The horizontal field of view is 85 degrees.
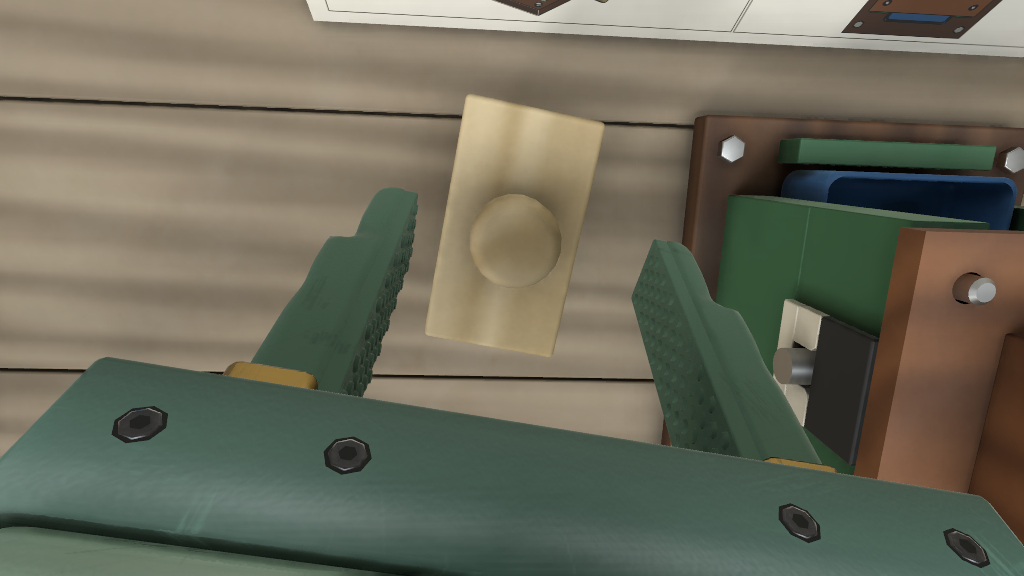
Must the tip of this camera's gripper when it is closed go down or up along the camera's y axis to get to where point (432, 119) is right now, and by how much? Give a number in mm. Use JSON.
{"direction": "up", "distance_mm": 78}

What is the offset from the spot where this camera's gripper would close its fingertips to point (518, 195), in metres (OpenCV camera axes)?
(-0.003, -0.021, 0.044)

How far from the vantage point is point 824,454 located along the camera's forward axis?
20.7 centimetres

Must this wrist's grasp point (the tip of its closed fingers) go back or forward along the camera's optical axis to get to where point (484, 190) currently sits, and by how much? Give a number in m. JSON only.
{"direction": "forward", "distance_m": 0.063}

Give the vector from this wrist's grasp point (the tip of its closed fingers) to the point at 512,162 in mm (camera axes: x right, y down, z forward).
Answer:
(-5, -37, 61)

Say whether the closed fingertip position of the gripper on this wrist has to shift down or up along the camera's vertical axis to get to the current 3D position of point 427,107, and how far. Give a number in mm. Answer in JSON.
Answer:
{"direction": "up", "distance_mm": 84}

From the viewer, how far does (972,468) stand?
17.5 centimetres

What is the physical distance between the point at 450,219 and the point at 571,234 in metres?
0.048

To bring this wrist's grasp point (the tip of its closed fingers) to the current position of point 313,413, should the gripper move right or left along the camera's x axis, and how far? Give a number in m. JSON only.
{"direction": "left", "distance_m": 0.027}

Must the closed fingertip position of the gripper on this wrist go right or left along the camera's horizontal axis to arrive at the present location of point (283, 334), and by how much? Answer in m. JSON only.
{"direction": "left", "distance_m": 0.041}

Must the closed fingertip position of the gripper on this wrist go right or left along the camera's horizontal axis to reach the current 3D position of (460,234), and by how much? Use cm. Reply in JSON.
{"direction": "left", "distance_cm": 2.5}

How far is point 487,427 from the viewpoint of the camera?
6.5 cm

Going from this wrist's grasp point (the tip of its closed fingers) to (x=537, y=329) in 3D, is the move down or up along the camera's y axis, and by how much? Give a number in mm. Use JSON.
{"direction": "down", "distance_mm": 28}

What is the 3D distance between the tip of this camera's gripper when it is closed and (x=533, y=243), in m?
0.037

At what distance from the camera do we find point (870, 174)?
10.09 inches

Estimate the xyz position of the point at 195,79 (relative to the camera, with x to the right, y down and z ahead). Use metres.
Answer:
(-0.163, -0.107, 0.288)

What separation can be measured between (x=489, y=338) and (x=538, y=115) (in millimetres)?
89

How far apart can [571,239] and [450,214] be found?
48 mm

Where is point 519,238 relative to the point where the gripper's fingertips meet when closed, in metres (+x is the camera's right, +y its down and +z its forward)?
(-0.002, -0.006, 0.036)

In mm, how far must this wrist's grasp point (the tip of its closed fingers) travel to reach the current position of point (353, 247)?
53
